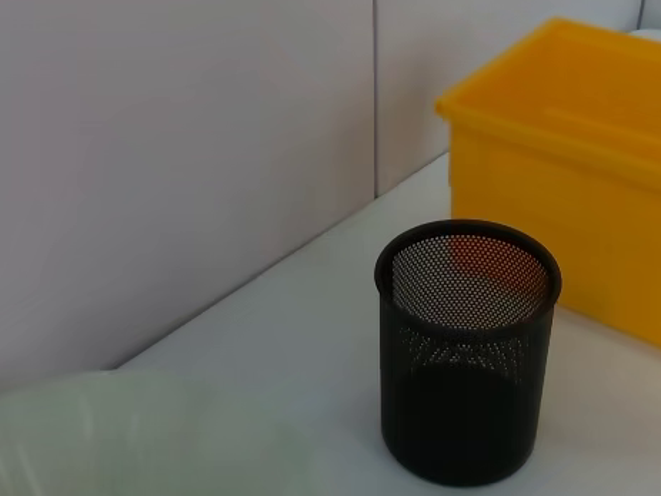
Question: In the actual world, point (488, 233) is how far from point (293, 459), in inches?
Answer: About 5.6 in apart.

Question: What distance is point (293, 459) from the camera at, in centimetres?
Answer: About 41.3 cm from the camera.

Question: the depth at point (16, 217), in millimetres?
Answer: Somewhere near 399 mm.

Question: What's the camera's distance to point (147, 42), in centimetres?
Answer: Its depth is about 41.3 cm.

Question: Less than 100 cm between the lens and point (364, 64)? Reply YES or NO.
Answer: YES

